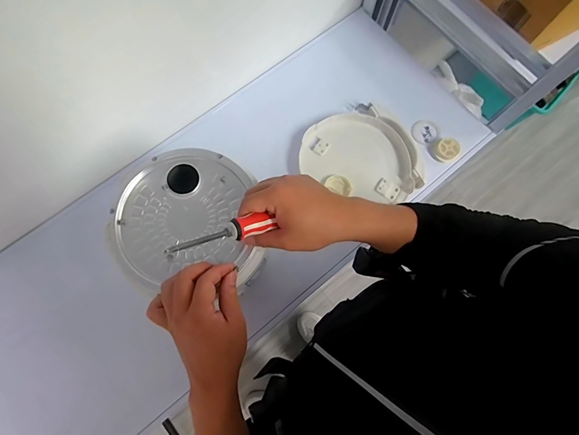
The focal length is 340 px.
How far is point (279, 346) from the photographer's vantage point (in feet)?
4.80

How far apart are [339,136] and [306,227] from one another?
0.35 m

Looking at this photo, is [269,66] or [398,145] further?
[269,66]

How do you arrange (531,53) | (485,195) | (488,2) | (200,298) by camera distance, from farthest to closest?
1. (485,195)
2. (488,2)
3. (531,53)
4. (200,298)

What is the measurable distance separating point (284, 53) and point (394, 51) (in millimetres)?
247

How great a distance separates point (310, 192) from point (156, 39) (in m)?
0.54

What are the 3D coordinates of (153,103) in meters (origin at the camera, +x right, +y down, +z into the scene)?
(-0.296, -0.248, 0.745)

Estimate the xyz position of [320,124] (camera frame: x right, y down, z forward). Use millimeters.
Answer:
(61, -183, 673)

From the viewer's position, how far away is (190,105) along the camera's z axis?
0.77 m

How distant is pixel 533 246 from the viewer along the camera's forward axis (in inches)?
13.72

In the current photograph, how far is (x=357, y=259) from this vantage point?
1.488ft

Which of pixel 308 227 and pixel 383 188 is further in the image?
pixel 383 188

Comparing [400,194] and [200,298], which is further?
[400,194]

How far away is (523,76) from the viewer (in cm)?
62.7

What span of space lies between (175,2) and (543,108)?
58.08 inches

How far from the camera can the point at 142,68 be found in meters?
0.71

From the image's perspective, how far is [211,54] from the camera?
723 mm

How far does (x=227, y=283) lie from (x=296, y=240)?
0.314ft

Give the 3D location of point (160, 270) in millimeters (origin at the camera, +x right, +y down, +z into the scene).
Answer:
(-157, 65, 418)

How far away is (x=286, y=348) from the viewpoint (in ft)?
4.80

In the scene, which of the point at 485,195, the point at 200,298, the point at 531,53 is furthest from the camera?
the point at 485,195

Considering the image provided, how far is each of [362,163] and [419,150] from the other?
0.380ft

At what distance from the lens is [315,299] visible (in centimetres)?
153.0
